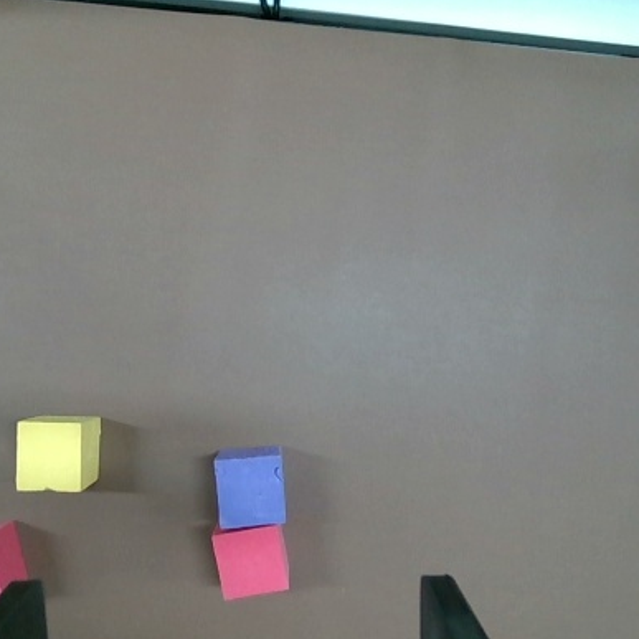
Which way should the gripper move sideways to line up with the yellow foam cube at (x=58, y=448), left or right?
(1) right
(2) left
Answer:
2
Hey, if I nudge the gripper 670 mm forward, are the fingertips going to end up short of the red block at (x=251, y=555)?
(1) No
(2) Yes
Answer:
1
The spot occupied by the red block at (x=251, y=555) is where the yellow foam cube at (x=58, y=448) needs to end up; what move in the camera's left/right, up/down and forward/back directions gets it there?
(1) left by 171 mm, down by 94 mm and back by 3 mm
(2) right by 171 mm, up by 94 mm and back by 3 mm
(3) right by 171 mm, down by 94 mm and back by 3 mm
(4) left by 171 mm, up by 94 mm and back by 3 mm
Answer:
3
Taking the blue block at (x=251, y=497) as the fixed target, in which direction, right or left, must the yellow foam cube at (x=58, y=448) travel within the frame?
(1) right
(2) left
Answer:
1
